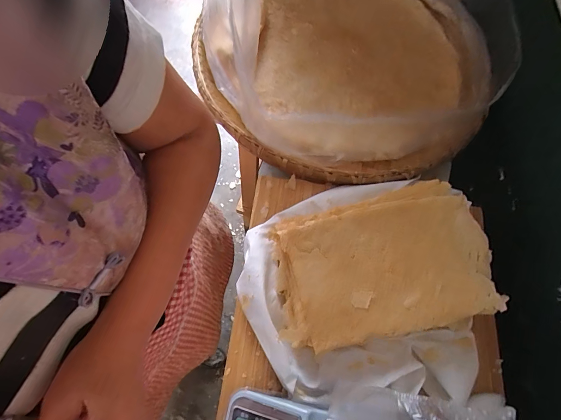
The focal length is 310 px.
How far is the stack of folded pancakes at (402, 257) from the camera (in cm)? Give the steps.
Endpoints: (278, 293), (486, 236)
Physical size ≈ 33.6 cm
Size in pixels = √((486 − 278)² + (293 − 236)²) = 216 px
Depth = focal length × physical size / size in pixels = 310 × 33.6 / 216 = 48.2 cm
